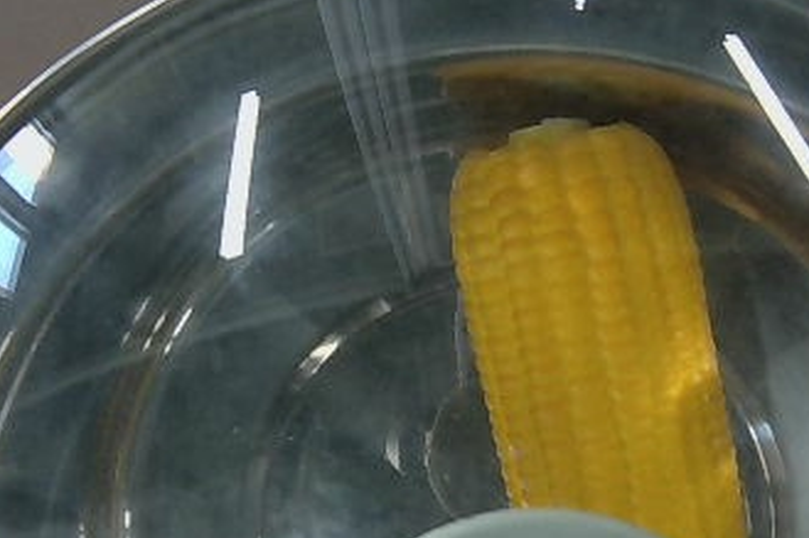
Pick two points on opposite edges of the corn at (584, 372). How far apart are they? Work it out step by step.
True span ≈ 4.7 cm
Edge pixels: (485, 390), (713, 349)
Span in pixels = √((713 − 485)² + (390 − 349)²) = 232 px
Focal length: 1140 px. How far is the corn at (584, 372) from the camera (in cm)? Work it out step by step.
Distance from the camera = focal length × true span / span in pixels = 1140 × 4.7 / 232 = 23.1 cm
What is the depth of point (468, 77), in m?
0.22
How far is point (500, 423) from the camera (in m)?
0.23
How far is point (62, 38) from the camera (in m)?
0.31
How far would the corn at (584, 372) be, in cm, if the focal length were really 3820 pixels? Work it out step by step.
Distance from the camera = focal length × true span / span in pixels = 3820 × 4.7 / 232 = 77.4 cm
